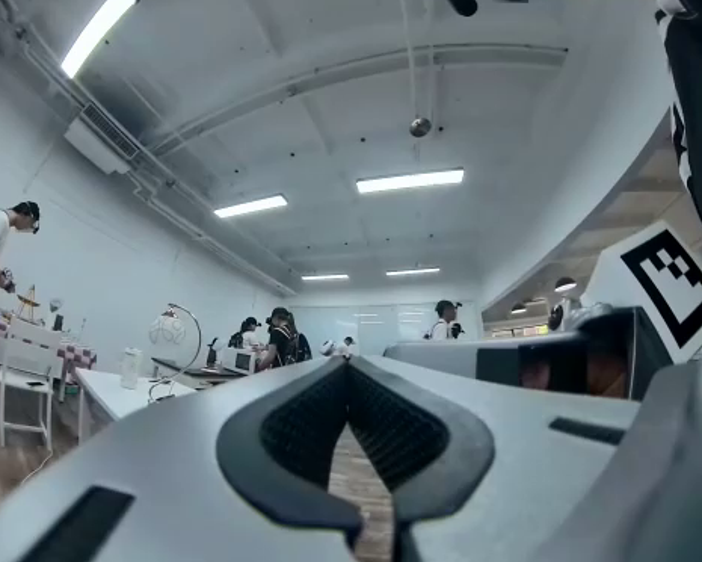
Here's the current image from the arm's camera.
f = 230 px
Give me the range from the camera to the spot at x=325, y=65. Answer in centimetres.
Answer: 154.9 cm.
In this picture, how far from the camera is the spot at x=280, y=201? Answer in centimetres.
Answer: 263.1 cm.
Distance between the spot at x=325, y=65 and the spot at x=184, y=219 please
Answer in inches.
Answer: 114.1 in.
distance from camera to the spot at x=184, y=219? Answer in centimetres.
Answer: 291.0 cm.
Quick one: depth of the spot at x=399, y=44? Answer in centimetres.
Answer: 134.2 cm.
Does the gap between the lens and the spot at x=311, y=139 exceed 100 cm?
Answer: Yes.
